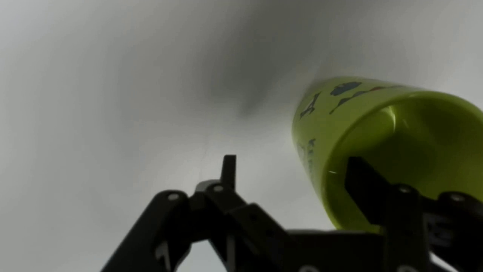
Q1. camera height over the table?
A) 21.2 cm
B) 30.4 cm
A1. A

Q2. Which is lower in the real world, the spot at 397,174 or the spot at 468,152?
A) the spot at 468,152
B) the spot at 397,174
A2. B

